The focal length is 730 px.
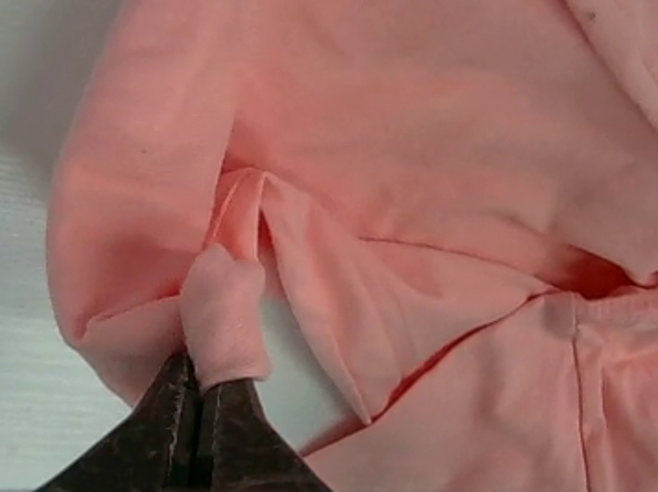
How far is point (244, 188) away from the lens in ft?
0.681

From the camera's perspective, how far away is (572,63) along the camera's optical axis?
21.0 cm

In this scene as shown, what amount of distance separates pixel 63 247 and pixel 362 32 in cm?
9.4

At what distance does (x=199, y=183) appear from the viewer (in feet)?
0.559

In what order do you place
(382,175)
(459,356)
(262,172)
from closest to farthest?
(262,172) < (382,175) < (459,356)

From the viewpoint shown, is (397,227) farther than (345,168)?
Yes

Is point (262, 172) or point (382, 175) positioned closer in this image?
point (262, 172)

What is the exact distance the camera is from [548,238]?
0.969 feet

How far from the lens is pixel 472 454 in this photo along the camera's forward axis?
1.107ft

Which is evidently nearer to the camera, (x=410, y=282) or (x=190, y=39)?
(x=190, y=39)

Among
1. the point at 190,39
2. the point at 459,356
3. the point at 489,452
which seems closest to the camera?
the point at 190,39

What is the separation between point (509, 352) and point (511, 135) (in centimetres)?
10.8

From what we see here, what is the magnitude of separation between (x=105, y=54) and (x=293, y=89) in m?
0.061

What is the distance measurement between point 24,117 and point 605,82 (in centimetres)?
16.0

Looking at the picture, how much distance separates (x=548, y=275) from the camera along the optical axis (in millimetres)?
312

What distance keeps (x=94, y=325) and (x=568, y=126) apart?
16.5cm

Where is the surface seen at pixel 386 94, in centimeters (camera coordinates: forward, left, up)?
(21.3, -1.6, 4.3)

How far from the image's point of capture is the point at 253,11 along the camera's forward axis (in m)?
0.175

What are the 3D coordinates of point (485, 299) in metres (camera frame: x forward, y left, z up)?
(0.290, -0.060, -0.021)

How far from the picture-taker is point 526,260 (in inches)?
11.83

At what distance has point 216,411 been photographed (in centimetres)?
10.9

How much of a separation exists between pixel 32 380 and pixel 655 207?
225mm

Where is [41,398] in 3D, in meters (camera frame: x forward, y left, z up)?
(0.225, 0.094, -0.050)
